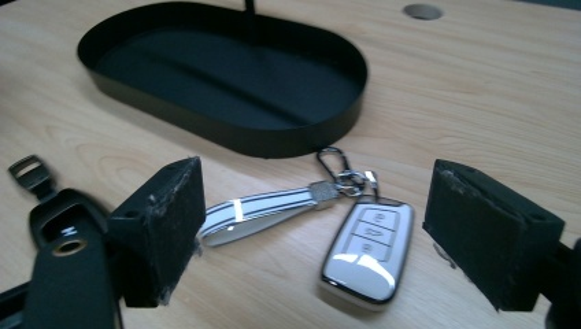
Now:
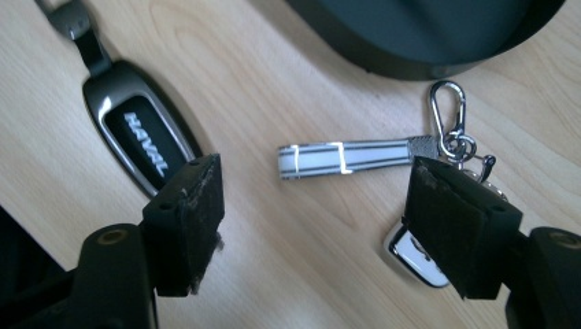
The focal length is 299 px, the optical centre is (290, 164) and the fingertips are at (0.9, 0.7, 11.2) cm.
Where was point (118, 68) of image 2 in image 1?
[64, 193]
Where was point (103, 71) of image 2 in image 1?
[51, 199]
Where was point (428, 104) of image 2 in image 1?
[319, 165]
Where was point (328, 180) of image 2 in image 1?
[251, 241]
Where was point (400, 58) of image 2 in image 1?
[273, 130]
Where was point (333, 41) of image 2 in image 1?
[233, 145]
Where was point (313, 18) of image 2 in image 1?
[214, 134]
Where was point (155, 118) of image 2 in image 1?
[91, 226]
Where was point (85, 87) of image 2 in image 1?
[32, 212]
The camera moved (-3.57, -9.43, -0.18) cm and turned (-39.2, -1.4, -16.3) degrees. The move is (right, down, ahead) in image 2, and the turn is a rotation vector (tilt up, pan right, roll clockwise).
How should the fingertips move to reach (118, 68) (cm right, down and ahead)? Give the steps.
In image 1: (64, 193)
Lens distortion: small
With the camera's turn undone = (64, 193) rotated by (39.2, 1.4, 16.3) degrees = (47, -122)
Shift in y = -122 - 68 = -190 px
Pixels from centre = -122 - 164 = -286 px
Depth = (focal length × move down - pixels from centre × move ahead) / shift = (299 × (-9.43) - (-286) × (-0.18)) / (-190) = (-2819.57 - 51.48) / (-190) = -2871.05 / (-190) = 15.1 cm
Right of the camera = (x - centre x) × depth / focal length = (118 - 290) × 15.1 / 299 = -8.7 cm
Down from the camera = (y - centre y) × depth / focal length = (68 - 164) × 15.1 / 299 = -4.8 cm
Offset = (right, down, depth) - fingertips = (-8.7, -4.8, 15.1) - (0.9, 0.7, 11.2) = (-9.6, -5.5, 3.9) cm
Would closing now pinch that exact spot? no
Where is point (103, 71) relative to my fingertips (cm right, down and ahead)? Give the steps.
In image 1: (51, 199)
Lens distortion: small
With the camera's turn undone = (51, 199) rotated by (39.2, 1.4, 16.3) degrees = (33, -118)
Shift in y = -118 - 71 = -189 px
Pixels from centre = -118 - 164 = -282 px
Depth = (focal length × move down - pixels from centre × move ahead) / shift = (299 × (-9.43) - (-282) × (-0.18)) / (-189) = (-2819.57 - 50.76) / (-189) = -2870.33 / (-189) = 15.2 cm
Right of the camera = (x - centre x) × depth / focal length = (103 - 290) × 15.2 / 299 = -9.5 cm
Down from the camera = (y - centre y) × depth / focal length = (71 - 164) × 15.2 / 299 = -4.7 cm
Offset = (right, down, depth) - fingertips = (-9.5, -4.7, 15.2) - (0.9, 0.7, 11.2) = (-10.4, -5.4, 4.0) cm
Would closing now pinch that exact spot? no
